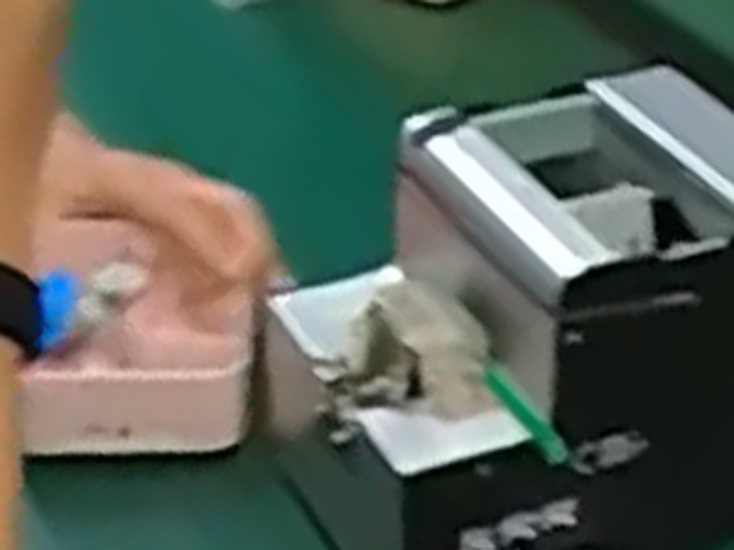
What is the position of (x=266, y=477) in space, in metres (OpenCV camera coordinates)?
(-0.040, 0.081, 0.725)

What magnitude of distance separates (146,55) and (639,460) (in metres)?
0.551

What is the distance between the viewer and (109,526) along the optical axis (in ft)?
2.512

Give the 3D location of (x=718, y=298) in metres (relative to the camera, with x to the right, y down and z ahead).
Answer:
(0.121, 0.008, 0.623)

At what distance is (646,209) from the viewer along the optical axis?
0.667m

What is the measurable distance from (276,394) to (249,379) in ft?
0.079

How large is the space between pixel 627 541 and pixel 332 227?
0.624 m

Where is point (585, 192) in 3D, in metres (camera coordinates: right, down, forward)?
(0.081, -0.031, 0.675)

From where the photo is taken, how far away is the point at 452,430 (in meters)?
0.622

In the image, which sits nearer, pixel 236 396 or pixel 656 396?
pixel 656 396

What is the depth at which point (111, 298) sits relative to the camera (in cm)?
78.8

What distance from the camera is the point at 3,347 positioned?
1.735 ft

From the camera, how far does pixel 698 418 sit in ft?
2.124

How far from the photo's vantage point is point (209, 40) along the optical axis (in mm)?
1135

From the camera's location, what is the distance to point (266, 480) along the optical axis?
2.377ft

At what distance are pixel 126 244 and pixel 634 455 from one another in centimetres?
27.0

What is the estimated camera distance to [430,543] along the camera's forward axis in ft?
2.078

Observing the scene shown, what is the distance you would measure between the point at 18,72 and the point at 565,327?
19.7 cm

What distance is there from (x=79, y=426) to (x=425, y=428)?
16.6 cm
